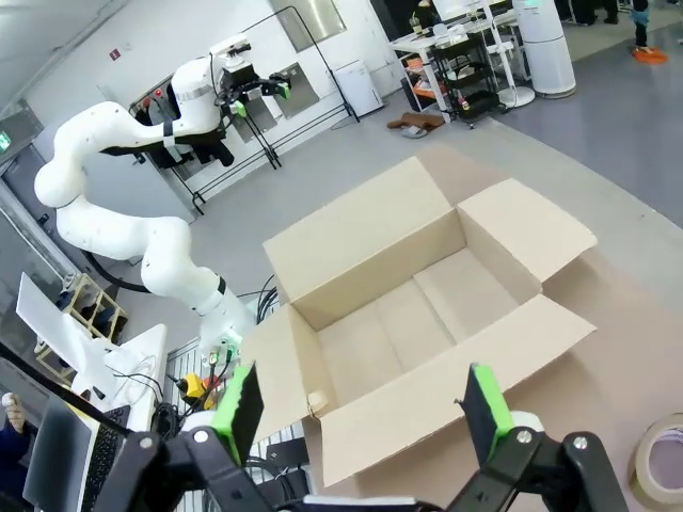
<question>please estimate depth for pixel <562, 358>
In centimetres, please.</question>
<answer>47.5cm.</answer>
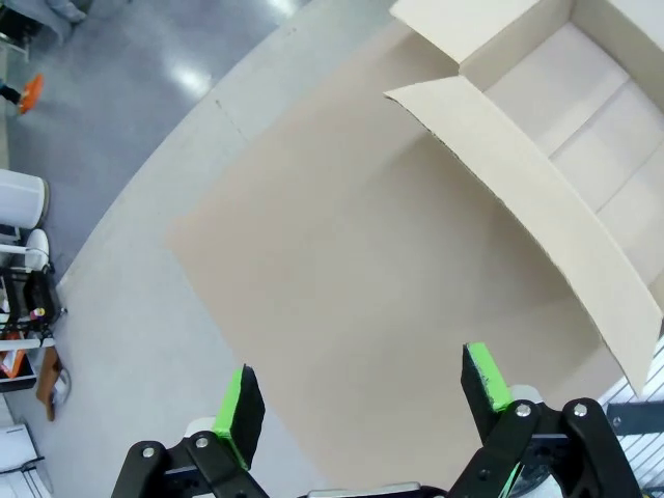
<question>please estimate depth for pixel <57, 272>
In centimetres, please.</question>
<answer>207.3cm.</answer>
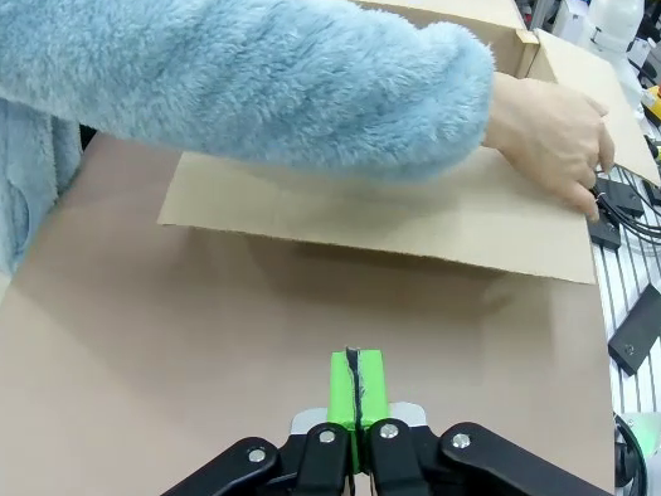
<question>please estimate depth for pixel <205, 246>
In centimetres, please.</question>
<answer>42.3cm.</answer>
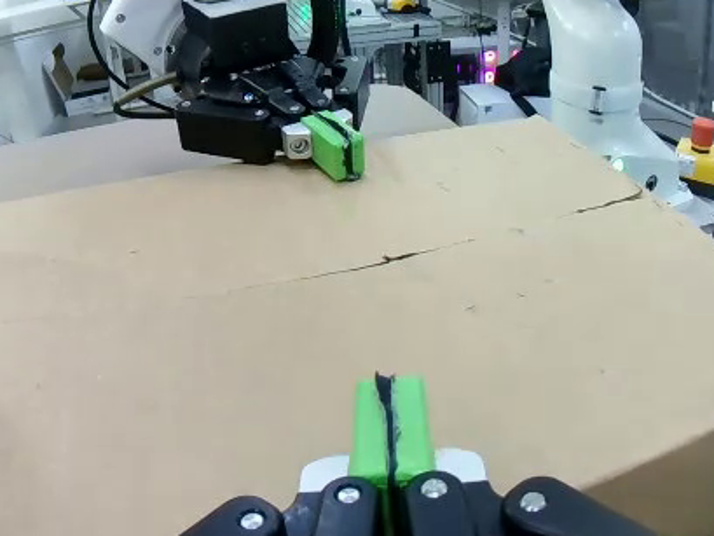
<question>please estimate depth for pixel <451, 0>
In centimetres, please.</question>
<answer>209.7cm.</answer>
